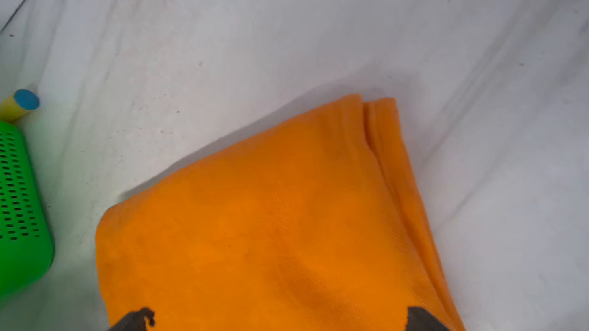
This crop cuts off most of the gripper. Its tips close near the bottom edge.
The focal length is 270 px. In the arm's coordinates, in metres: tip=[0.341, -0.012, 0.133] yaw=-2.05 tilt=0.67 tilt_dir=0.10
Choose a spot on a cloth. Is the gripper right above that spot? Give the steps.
Cloth: pixel (276, 250)
Where the gripper would land: (327, 270)
Offset right in the image ~ -0.035 m
Offset up in the image ~ 0.010 m
Image right, in the arm's axes = (cos(yaw), sin(yaw)) = (cos(-2.05), sin(-2.05)) = (-0.461, -0.887)
Image up, in the arm's axes = (-sin(yaw), cos(yaw)) = (0.887, -0.461)
Move = offset right * image right + offset up * image up = -0.035 * (-0.461, -0.887) + 0.010 * (0.887, -0.461) = (0.025, 0.026) m
Target = tip + move = (0.341, -0.012) + (0.025, 0.026) = (0.366, 0.014) m
Distance to move = sqrt(0.025**2 + 0.026**2) = 0.036 m
Lined up (within 0.02 m)? 0.036 >= 0.02, so no
